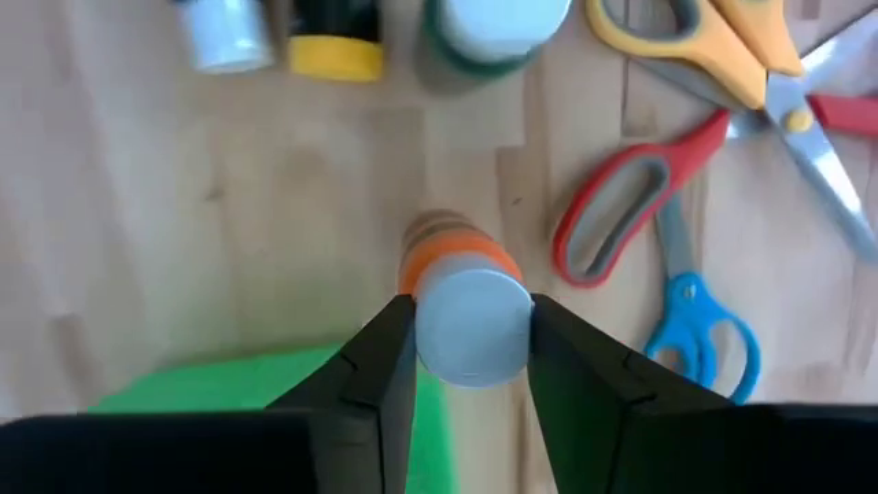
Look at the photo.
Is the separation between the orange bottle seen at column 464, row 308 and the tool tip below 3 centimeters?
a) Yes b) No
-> a
